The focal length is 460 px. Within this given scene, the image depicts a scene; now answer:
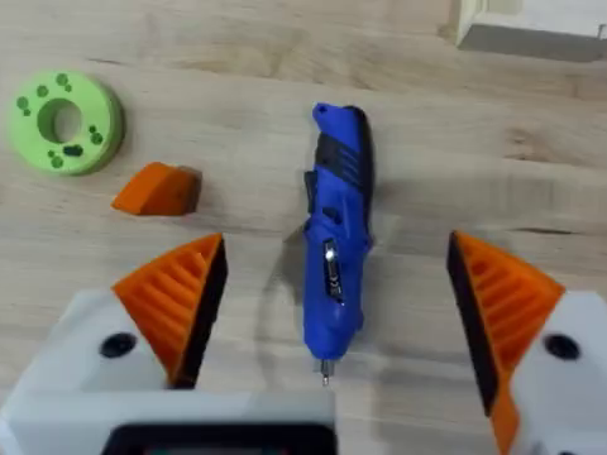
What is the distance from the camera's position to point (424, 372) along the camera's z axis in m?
0.39

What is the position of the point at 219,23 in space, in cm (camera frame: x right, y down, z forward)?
(-7.2, -17.7, 40.2)

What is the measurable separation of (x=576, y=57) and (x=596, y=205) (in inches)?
4.91

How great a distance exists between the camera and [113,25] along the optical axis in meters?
0.41

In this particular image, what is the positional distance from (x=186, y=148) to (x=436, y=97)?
0.22 metres

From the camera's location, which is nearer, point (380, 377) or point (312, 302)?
point (312, 302)

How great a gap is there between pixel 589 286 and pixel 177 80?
39.5cm

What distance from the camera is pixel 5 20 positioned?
0.42m

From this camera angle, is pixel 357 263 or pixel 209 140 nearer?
pixel 357 263

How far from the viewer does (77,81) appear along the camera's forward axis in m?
0.39

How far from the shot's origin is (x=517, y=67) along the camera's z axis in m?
0.38

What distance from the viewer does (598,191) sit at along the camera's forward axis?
0.38 m

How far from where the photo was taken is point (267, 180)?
1.315 ft

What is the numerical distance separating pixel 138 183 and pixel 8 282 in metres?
0.18

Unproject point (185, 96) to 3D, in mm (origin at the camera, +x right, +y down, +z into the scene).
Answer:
(-102, -114, 405)

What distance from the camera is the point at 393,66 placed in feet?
1.28

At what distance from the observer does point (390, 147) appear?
392 mm

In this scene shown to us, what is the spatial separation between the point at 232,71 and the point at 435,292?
259 millimetres

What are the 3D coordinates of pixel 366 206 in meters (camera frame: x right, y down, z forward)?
(0.050, -0.017, 0.365)
